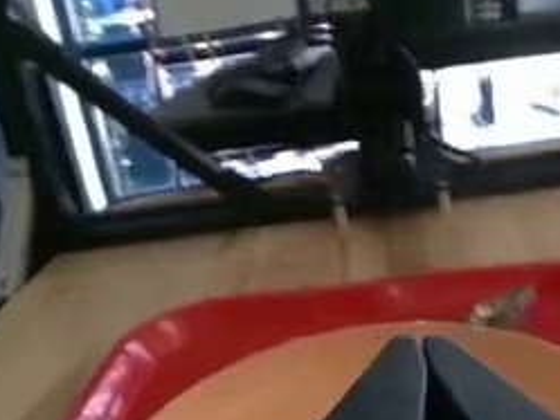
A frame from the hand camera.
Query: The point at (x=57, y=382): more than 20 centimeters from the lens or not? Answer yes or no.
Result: Yes.
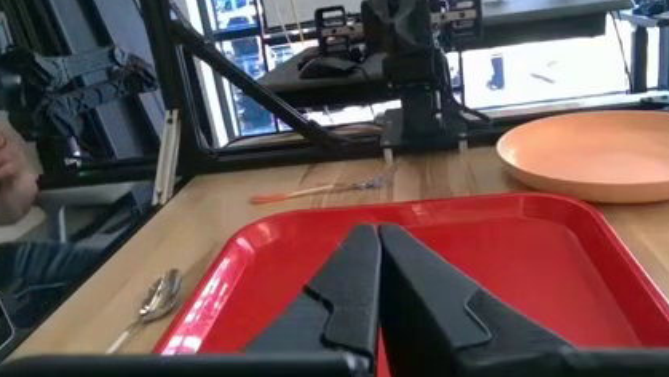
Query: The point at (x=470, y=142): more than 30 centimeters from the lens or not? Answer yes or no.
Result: Yes.
